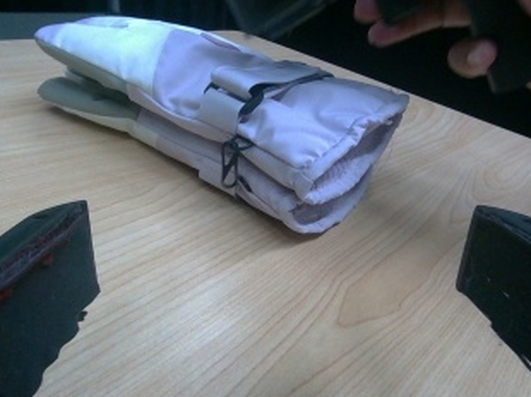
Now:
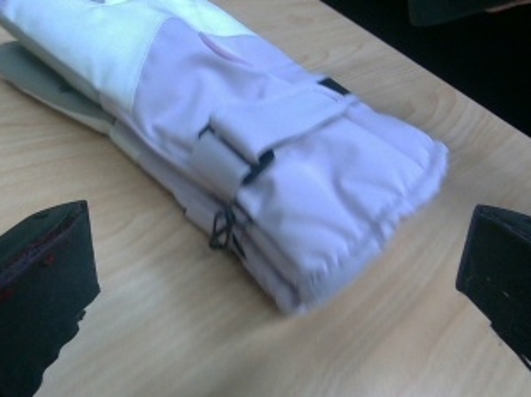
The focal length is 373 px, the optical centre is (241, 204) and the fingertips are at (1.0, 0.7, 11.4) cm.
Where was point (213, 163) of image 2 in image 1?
[216, 108]
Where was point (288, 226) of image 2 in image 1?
[279, 136]
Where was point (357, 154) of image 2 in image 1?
[331, 96]
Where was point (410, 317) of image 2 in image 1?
[409, 246]
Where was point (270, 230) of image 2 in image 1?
[265, 144]
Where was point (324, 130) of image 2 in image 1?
[303, 85]
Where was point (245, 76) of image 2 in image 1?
[237, 55]
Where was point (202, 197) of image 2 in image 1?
[211, 152]
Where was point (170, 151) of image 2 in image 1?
[183, 113]
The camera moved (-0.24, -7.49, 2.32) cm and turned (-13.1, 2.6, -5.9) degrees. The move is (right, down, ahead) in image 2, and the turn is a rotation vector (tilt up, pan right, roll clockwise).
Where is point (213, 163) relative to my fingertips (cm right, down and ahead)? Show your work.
In image 1: (216, 108)
Lens distortion: small
Corrected for the turn = (216, 108) rotated by (13.1, -2.6, 5.9) degrees = (211, 6)
Disparity in y = 6 - 163 = -157 px
Pixels from centre = 6 - 204 = -198 px
Depth = (focal length * move down - pixels from centre * move ahead) / disparity = (373 * (-7.49) - (-198) * 2.32) / (-157) = (-2793.77 - (-459.36)) / (-157) = -2334.41 / (-157) = 14.9 cm
Right of the camera = (x - centre x) * depth / focal length = (213 - 241) * 14.9 / 373 = -1.1 cm
Down from the camera = (y - centre y) * depth / focal length = (163 - 204) * 14.9 / 373 = -1.6 cm
Offset = (right, down, depth) - fingertips = (-1.1, -1.6, 14.9) - (1.0, 0.7, 11.4) = (-2.1, -2.3, 3.5) cm
Would the fingertips close on that exact spot? no
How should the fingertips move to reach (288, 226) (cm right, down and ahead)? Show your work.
In image 1: (279, 136)
Lens distortion: small
Corrected for the turn = (279, 136) rotated by (13.1, -2.6, 5.9) degrees = (276, 47)
Disparity in y = 47 - 226 = -179 px
Pixels from centre = 47 - 204 = -157 px
Depth = (focal length * move down - pixels from centre * move ahead) / disparity = (373 * (-7.49) - (-157) * 2.32) / (-179) = (-2793.77 - (-364.24)) / (-179) = -2429.53 / (-179) = 13.6 cm
Right of the camera = (x - centre x) * depth / focal length = (288 - 241) * 13.6 / 373 = 1.7 cm
Down from the camera = (y - centre y) * depth / focal length = (226 - 204) * 13.6 / 373 = 0.8 cm
Offset = (right, down, depth) - fingertips = (1.7, 0.8, 13.6) - (1.0, 0.7, 11.4) = (0.7, 0.1, 2.2) cm
Would the fingertips close on that exact spot? no
